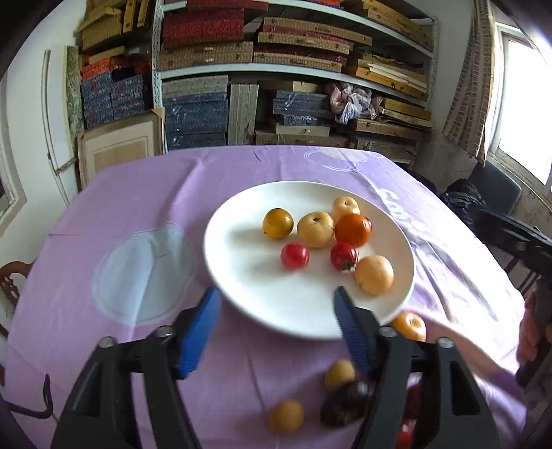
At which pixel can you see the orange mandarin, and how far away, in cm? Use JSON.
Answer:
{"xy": [353, 229], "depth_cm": 24.7}

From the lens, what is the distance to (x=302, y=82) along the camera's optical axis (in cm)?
106.4

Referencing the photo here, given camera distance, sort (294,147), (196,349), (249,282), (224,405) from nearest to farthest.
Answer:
(196,349) < (224,405) < (249,282) < (294,147)

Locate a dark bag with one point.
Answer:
[462, 201]

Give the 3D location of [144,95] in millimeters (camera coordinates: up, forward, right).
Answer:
(853, 899, -816)

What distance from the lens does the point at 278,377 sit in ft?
0.51

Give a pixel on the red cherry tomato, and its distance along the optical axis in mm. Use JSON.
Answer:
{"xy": [294, 256], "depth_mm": 222}

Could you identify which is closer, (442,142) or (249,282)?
(249,282)

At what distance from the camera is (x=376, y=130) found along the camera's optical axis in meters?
1.15

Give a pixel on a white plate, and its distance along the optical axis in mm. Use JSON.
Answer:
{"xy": [248, 304], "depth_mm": 184}

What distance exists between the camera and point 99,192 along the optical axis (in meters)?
0.36

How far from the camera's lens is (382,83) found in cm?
98.4

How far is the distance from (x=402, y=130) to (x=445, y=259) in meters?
1.32

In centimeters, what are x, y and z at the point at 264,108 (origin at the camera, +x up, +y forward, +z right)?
(83.8, 123.0, -8.7)

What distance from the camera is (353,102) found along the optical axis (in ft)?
3.49

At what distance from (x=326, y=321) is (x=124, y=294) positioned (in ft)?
0.75

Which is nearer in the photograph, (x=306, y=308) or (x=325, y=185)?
(x=306, y=308)

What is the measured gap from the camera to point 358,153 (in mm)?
629

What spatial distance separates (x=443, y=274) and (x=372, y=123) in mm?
1199

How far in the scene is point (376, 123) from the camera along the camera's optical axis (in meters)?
1.12

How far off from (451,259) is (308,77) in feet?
4.45
